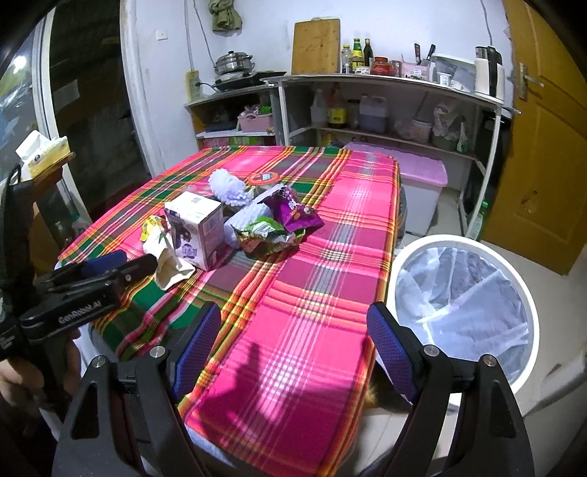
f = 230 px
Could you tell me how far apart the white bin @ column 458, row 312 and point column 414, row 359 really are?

About 13.5 inches.

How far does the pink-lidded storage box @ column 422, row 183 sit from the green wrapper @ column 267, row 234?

About 33.5 inches.

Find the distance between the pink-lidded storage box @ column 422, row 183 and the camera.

About 31.4 inches.

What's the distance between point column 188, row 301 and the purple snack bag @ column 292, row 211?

About 5.7 inches.

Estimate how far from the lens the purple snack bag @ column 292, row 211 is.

About 9.5 inches.

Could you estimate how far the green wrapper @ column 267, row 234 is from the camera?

About 8.2 inches.

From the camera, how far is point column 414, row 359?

About 2.6 inches.

